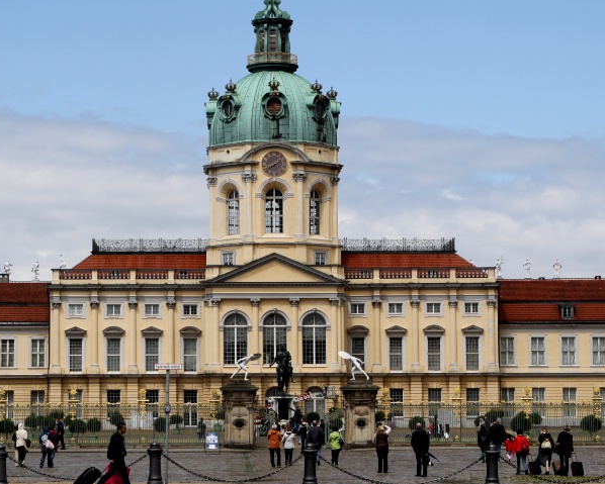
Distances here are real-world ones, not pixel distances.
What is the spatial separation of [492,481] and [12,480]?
46.7 ft

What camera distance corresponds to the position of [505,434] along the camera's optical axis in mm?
57608

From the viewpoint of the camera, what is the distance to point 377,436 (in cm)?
5382

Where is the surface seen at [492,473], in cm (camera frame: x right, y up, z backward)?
(491, -600, -4434)

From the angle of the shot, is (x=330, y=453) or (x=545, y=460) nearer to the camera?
(x=545, y=460)

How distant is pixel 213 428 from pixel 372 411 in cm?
866

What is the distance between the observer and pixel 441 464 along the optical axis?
196 ft

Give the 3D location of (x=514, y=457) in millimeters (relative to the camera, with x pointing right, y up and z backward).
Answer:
(7783, -7916, -62901)

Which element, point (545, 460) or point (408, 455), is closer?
point (545, 460)

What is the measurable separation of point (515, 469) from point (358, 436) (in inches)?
603

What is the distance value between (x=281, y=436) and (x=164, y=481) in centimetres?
2016

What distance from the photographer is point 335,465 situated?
52769mm

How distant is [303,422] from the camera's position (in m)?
73.5

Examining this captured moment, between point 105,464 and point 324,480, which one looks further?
point 105,464

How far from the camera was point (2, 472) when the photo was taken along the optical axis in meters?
44.1

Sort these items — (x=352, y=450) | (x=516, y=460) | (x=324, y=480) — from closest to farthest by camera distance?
(x=324, y=480)
(x=516, y=460)
(x=352, y=450)

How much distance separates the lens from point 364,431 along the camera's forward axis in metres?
71.3

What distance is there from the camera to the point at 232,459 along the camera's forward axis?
63620 mm

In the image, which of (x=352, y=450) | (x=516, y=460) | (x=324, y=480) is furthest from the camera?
(x=352, y=450)

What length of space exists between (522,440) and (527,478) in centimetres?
326

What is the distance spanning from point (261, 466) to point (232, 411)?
1248 cm

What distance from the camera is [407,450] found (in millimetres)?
71374

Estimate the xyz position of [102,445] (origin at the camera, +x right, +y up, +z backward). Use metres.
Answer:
(-8.81, -8.97, -75.10)
